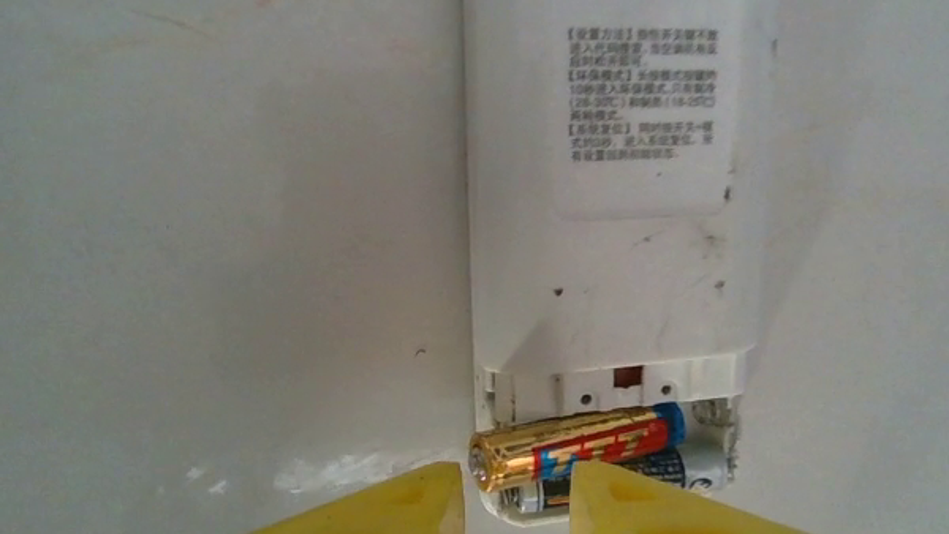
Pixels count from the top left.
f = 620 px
Operator: how far do I still have to push forward to be even with the white remote control at column 617, row 168
[m]
Robot: Around 0.029 m
Operator: how much left or right till im lined up with the white remote control at column 617, row 168
[m]
Robot: Right by 0.016 m
Operator: Say whether the dark battery at column 671, row 468 is left of the gripper.
Robot: No
